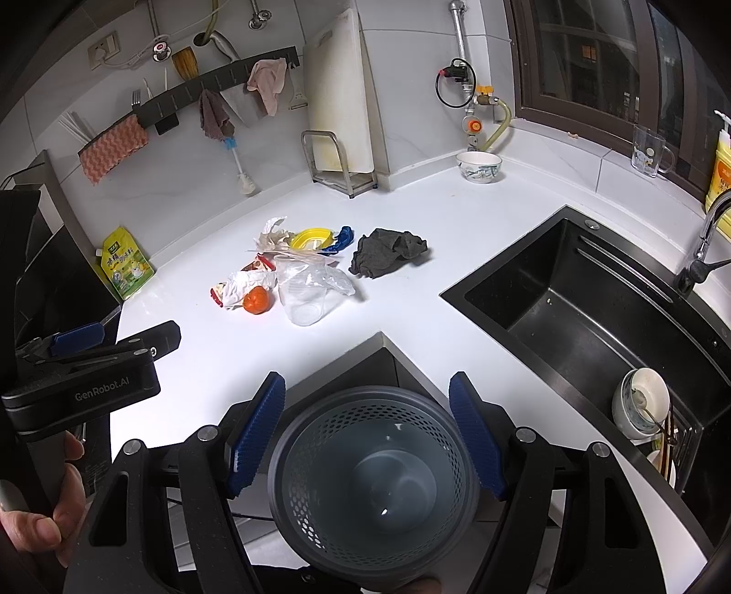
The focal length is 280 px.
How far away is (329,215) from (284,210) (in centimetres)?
15.5

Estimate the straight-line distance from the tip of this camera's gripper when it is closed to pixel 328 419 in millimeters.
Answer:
288

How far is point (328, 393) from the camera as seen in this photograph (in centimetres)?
38.1

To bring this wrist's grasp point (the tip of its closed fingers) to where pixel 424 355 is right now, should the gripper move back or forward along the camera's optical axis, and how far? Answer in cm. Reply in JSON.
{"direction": "forward", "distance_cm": 18.9}

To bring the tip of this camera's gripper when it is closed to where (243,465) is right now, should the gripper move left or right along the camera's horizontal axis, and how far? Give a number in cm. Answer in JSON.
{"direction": "left", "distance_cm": 3.9}

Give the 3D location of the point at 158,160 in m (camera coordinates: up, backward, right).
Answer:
(0.378, -0.478, -0.522)

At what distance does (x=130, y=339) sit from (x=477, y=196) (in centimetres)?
64.1

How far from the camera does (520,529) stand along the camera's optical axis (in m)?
0.04

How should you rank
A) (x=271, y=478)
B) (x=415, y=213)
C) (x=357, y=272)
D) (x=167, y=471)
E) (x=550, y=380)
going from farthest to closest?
(x=415, y=213) → (x=357, y=272) → (x=271, y=478) → (x=550, y=380) → (x=167, y=471)

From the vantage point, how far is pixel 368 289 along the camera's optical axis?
40.9cm

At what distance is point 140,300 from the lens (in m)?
0.53

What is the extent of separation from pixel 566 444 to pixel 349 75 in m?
0.69

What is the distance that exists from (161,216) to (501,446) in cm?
82.3

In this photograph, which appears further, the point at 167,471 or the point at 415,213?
the point at 415,213

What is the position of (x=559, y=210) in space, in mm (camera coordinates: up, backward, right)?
(222, -482, 423)

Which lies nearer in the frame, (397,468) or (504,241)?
(504,241)

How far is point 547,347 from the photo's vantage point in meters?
0.50

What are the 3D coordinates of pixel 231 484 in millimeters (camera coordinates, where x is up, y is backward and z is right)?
(-48, -61, -38)

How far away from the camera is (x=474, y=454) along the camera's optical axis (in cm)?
8.3

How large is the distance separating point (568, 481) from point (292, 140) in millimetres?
845

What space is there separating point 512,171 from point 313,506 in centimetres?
88.1

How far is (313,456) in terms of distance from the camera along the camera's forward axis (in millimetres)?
394

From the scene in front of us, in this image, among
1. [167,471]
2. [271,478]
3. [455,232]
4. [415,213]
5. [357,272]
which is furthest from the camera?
[415,213]

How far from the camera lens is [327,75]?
463 mm

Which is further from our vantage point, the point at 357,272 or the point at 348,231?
the point at 348,231

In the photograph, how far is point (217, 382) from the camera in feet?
1.11

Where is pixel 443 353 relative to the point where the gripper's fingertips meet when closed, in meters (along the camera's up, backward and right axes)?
(-0.012, -0.186, 0.087)
